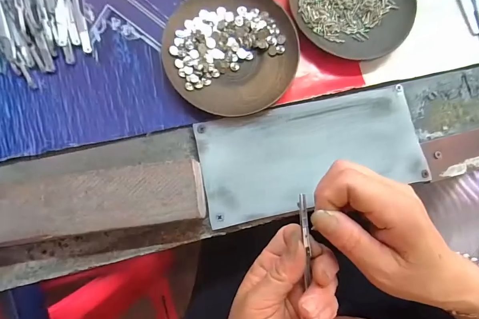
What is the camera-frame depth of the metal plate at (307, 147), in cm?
27.2
